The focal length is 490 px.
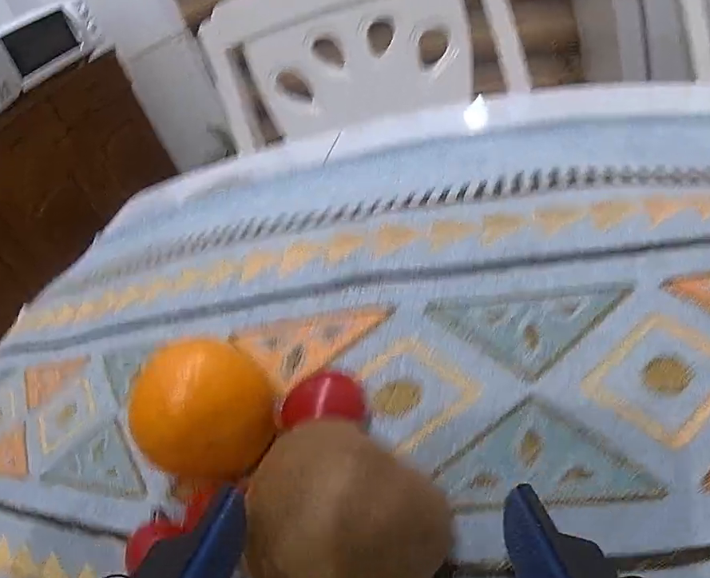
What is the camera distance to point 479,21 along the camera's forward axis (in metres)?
1.414

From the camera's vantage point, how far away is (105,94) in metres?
1.429

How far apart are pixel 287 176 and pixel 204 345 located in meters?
0.256

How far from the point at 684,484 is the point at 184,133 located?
6.667ft

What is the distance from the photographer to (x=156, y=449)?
15.8 cm

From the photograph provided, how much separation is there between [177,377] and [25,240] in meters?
1.280

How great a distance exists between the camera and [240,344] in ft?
0.772

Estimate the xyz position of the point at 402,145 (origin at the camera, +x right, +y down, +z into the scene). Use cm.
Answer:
(3.6, -11.3, 37.4)

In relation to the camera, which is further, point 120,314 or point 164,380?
point 120,314

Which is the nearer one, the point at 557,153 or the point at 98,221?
the point at 557,153

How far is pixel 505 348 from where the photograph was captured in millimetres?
180

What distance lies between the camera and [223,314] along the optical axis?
0.258 metres

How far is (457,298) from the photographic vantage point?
20.6cm

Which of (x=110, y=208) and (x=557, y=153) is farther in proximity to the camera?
(x=110, y=208)

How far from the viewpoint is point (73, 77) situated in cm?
129.1

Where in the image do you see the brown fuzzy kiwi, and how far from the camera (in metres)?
(344, 534), 0.105 metres

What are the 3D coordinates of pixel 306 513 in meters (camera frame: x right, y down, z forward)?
(-0.012, 0.054, 0.110)

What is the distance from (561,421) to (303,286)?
144 mm
